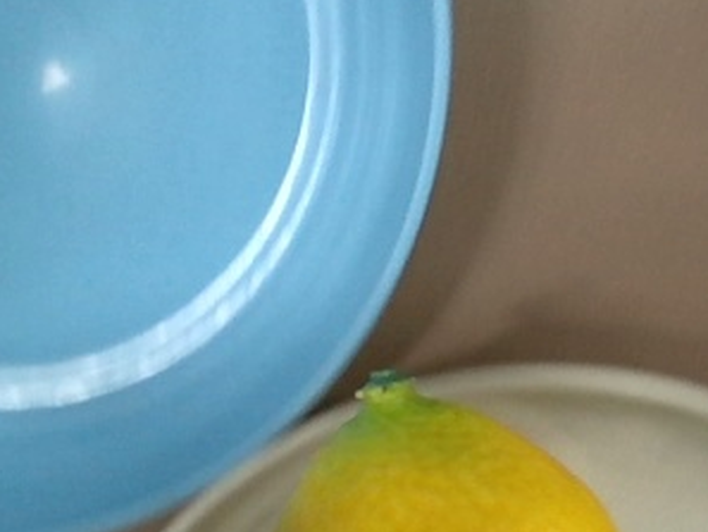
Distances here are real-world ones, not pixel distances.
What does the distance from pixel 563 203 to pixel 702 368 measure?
48 mm

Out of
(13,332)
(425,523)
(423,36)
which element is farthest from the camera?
(13,332)

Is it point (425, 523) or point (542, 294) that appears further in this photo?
point (542, 294)

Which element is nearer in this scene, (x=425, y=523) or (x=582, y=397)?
(x=425, y=523)

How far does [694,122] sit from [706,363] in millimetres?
52

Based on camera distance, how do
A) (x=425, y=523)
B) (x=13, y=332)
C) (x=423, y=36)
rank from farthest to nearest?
(x=13, y=332)
(x=423, y=36)
(x=425, y=523)

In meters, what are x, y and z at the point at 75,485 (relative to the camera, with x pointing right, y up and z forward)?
(-0.056, -0.045, 0.201)

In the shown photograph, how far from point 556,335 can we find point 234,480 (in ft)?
0.237

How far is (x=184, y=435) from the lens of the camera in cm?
19.6

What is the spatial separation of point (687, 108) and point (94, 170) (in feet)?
0.406

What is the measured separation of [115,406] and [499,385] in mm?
82

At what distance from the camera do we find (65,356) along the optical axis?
214 mm

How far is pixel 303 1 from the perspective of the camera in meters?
0.189

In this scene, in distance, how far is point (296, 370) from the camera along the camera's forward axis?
18.6cm

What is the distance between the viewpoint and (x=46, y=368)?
214mm

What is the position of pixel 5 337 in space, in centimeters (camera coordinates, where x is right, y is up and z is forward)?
(-7.4, -1.5, 21.5)

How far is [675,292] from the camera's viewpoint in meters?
0.187

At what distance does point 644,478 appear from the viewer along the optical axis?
0.621ft

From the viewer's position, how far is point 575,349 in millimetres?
196

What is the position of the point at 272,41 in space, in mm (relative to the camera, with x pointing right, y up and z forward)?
(-16, 46, 192)

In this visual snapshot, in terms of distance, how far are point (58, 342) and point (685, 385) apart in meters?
0.134

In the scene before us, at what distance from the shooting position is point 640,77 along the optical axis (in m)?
0.179
